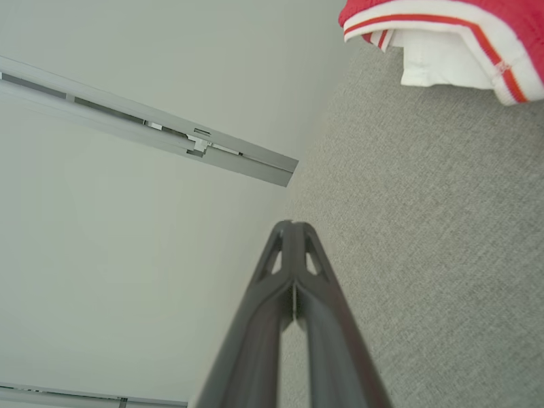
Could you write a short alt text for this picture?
A dark gripper points across a plain grey surface towards a piece of striped fabric near the corner.
pixel [478, 16] further from lens than the spot at [534, 21]
yes
From the viewpoint of this shot, is pixel [449, 235] under 100 mm away?
no
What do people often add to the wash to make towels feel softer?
Fabric softener
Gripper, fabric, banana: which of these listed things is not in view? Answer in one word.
Banana
Need depth of pixel [349, 98] from the camera. Measure in millimeters. Just the number.
332
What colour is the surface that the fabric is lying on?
Grey
